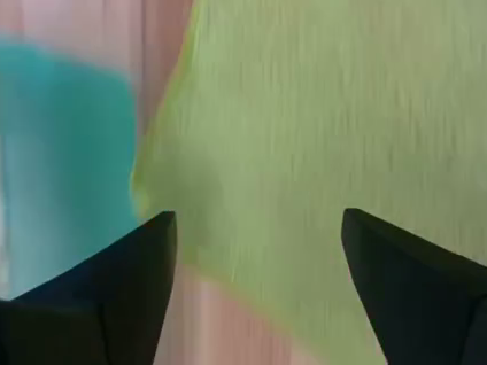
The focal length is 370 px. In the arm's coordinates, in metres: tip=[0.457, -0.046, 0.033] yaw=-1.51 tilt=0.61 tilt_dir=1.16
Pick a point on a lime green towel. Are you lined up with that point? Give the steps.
Lime green towel: pixel (378, 88)
Where the gripper would land if lowered vertically: (300, 206)
Gap right in the picture ≈ 0.027 m
Gap up in the picture ≈ 0.041 m
Picture right, in the arm's axes = (cos(yaw), sin(yaw)) = (cos(-1.51), sin(-1.51)) = (0.061, -0.998)
Picture up, in the arm's axes = (-sin(yaw), cos(yaw)) = (0.998, 0.061)
Move = gap right * picture right + gap up * picture up = 0.027 * (0.061, -0.998) + 0.041 * (0.998, 0.061) = (0.043, -0.024) m
Goal = tip + move = (0.457, -0.046) + (0.043, -0.024) = (0.500, -0.070) m
Distance to move = sqrt(0.043^2 + (-0.024)^2) = 0.049 m
Lined up (within 0.02 m)? 0.049 >= 0.02, so no
